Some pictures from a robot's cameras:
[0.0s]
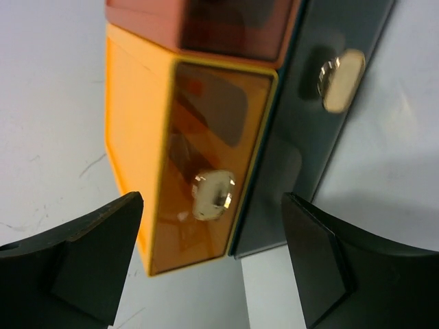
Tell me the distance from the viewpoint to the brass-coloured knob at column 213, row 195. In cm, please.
17.6cm

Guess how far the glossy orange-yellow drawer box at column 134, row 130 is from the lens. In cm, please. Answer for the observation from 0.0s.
22.7cm

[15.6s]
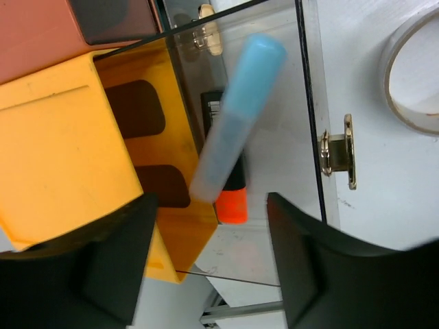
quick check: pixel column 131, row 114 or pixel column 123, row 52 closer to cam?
pixel column 123, row 52

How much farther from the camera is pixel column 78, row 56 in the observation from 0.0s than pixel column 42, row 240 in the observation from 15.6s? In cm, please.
16.4cm

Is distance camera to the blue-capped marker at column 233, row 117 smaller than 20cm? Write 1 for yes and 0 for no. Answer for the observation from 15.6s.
1

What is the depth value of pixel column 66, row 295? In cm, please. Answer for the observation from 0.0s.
7.8cm

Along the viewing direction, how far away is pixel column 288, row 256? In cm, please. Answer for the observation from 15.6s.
10.2cm

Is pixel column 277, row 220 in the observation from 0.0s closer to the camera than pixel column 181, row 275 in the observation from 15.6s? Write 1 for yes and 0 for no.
0

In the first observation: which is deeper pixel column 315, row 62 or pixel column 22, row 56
pixel column 22, row 56

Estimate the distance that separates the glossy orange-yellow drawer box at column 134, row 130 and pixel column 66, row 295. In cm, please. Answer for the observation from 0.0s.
16.6cm

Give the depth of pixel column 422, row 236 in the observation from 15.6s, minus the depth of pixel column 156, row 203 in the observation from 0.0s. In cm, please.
8.7cm

